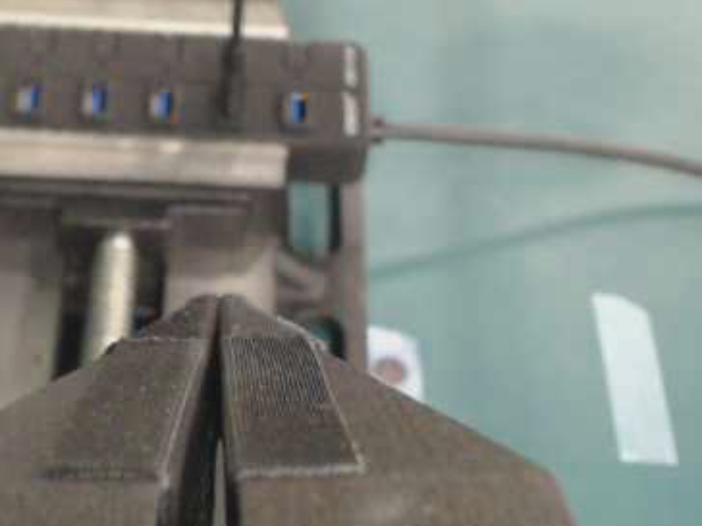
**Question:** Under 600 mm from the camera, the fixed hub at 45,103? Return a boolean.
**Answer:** true

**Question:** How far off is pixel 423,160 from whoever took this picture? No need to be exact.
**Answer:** In this image, the depth of pixel 423,160 is roughly 380 mm.

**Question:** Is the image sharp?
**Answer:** No, it is soft and blurry with low detail.

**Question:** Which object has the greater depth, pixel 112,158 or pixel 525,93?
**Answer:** Measured from the camera, the farther of pixel 112,158 and pixel 525,93 is pixel 525,93.

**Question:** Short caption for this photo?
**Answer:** Gripper facing a clamped USB hub

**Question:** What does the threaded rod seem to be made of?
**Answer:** Shiny metal

